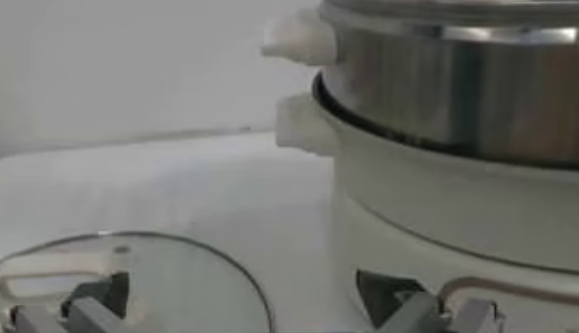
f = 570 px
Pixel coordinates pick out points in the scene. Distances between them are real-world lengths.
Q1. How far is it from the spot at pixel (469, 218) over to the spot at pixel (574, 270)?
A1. About 0.051m, straight-line.

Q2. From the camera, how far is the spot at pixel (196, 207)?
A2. Somewhere near 0.557m.

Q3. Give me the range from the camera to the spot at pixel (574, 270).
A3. Maybe 0.287m.

